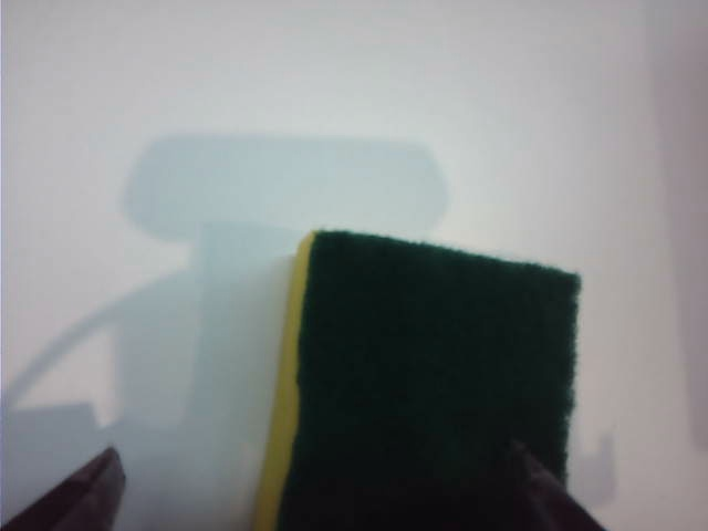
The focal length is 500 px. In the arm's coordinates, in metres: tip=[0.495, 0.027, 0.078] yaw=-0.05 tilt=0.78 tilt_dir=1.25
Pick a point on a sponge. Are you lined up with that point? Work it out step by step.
Sponge: pixel (431, 377)
Where the gripper would land, going straight down: (306, 460)
Offset right in the picture: about 0.028 m
Offset up in the picture: about 0.017 m
Picture right, in the arm's axes = (cos(yaw), sin(yaw)) = (cos(-0.05), sin(-0.05)) = (0.999, -0.050)
Picture up, in the arm's axes = (-sin(yaw), cos(yaw)) = (0.050, 0.999)
Move = offset right * picture right + offset up * picture up = 0.028 * (0.999, -0.050) + 0.017 * (0.050, 0.999) = (0.029, 0.016) m
New position = tip + move = (0.495, 0.027) + (0.029, 0.016) = (0.524, 0.043) m
Length of the move = sqrt(0.029^2 + 0.016^2) = 0.033 m
Lined up (within 0.02 m)? 0.033 >= 0.02, so no
